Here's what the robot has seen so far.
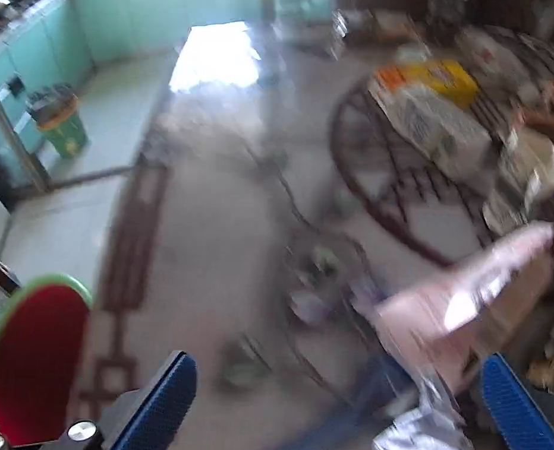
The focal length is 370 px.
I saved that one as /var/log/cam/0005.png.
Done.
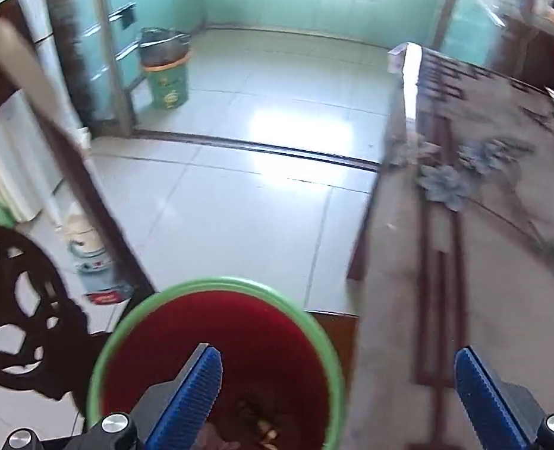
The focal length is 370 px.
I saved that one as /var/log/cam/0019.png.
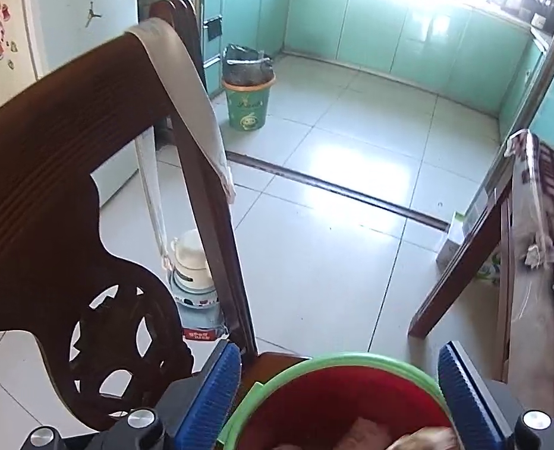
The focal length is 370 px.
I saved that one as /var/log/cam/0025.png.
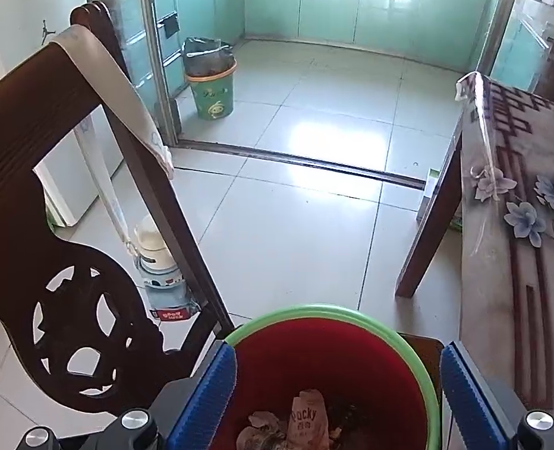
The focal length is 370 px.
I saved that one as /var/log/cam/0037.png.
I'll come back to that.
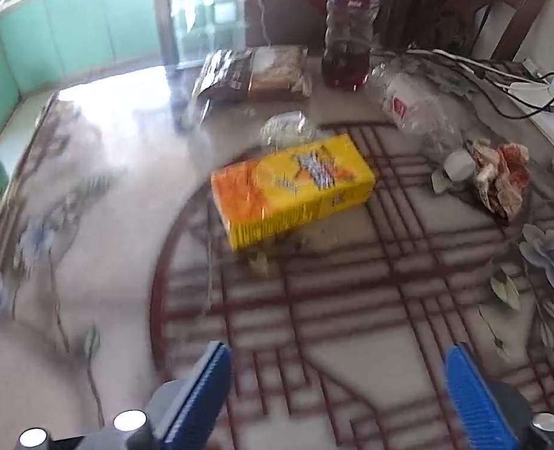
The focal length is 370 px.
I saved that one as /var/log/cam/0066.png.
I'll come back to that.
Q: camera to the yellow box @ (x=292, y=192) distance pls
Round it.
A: 12 inches
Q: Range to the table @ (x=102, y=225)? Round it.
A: 13 inches
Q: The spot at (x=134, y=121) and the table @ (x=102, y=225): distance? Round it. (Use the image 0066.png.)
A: 7 inches
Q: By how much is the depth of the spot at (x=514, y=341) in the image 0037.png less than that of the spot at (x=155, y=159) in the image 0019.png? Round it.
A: 50 inches
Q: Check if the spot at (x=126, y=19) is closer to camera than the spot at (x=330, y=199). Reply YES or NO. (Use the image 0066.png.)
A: NO
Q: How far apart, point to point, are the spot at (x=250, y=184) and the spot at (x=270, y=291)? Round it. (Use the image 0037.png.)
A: 20 inches
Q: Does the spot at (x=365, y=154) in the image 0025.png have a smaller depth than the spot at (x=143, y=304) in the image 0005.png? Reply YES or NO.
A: NO
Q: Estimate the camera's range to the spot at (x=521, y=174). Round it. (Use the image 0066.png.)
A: 12 inches
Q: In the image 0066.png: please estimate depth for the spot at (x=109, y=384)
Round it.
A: 9 inches
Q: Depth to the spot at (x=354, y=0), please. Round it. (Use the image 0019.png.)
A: 84 inches
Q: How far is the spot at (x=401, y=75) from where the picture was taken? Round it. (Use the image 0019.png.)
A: 22 inches
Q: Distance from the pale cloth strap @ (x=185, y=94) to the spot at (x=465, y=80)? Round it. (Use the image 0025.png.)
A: 98 inches
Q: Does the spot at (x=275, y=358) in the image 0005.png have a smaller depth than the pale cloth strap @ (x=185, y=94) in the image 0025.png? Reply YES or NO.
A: YES
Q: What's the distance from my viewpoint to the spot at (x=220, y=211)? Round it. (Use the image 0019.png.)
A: 52 inches
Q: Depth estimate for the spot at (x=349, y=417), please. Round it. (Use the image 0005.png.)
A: 9 inches
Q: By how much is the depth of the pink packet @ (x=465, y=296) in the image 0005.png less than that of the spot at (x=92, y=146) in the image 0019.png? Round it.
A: 54 inches
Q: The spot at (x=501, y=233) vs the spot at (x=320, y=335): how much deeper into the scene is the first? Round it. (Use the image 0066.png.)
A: 2 inches
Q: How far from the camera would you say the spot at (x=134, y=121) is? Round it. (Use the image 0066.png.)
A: 17 inches
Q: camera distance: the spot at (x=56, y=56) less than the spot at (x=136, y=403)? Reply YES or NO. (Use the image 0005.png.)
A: NO
